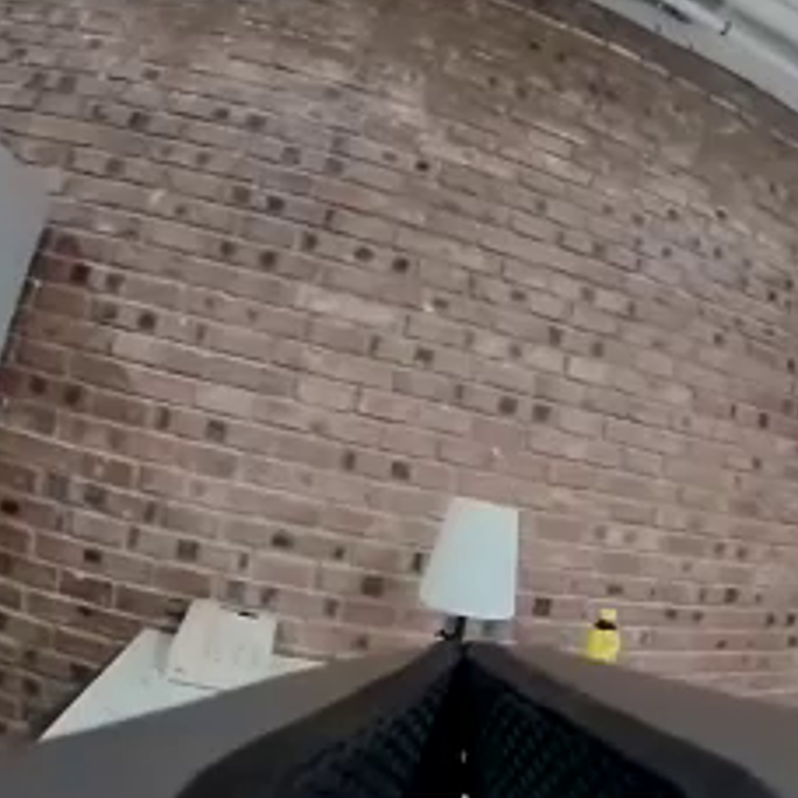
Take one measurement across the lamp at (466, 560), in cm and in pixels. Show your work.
Real span ≈ 14.6 cm
Edge pixels: (426, 558), (516, 564)
Span in the image = sqrt((516 - 426)^2 + (564 - 558)^2) = 90 px
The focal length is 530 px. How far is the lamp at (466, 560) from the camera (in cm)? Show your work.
Depth = focal length * real span / span in the image = 530 * 14.6 / 90 = 86.0 cm
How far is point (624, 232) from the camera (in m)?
1.282
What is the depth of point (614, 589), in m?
1.173
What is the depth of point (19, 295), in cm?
79.5
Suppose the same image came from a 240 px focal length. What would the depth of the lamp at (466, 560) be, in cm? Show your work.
Depth = focal length * real span / span in the image = 240 * 14.6 / 90 = 38.9 cm
